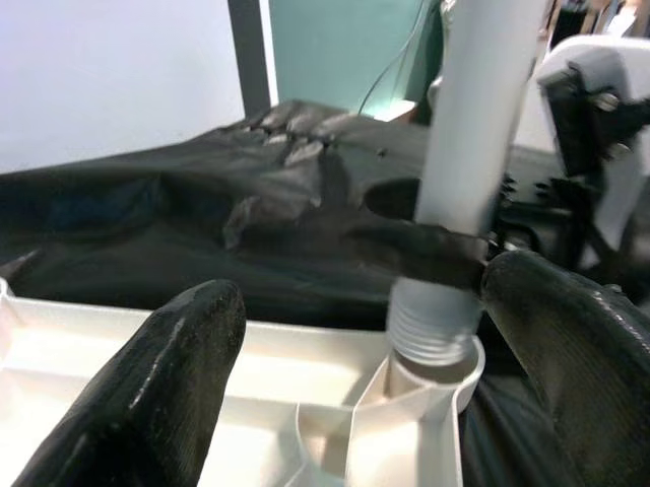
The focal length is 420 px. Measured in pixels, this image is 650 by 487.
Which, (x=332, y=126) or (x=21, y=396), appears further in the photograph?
(x=332, y=126)

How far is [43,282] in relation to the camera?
0.931 ft

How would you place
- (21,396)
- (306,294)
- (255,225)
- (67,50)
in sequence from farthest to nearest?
(67,50) → (255,225) → (306,294) → (21,396)

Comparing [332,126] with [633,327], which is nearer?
[633,327]

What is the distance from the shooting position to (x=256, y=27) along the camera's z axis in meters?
0.650

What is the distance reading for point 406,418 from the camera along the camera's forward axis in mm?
188

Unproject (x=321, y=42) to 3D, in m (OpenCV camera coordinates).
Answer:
(-0.011, -0.394, 0.794)

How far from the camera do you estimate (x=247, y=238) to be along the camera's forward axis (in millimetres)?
326

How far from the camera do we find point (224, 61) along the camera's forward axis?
2.027 feet

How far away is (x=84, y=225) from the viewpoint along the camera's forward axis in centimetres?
33.5

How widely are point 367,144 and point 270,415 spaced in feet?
1.178

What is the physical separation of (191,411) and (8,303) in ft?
0.710

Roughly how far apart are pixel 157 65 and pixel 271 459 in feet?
1.695

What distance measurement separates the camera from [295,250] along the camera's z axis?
31.6 centimetres

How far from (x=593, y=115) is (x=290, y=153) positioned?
1.170 ft

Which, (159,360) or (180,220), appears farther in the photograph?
(180,220)

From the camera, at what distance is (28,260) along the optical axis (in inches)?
11.88

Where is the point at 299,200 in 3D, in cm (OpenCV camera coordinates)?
(-2.6, -4.0, 37.8)

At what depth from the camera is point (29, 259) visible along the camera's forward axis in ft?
0.993

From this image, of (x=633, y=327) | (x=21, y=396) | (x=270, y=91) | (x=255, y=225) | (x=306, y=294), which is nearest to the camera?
(x=633, y=327)

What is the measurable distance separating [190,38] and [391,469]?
22.76 inches

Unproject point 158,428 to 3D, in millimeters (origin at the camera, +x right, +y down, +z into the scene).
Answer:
(-24, 27, 59)

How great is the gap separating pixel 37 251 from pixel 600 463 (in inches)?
14.25
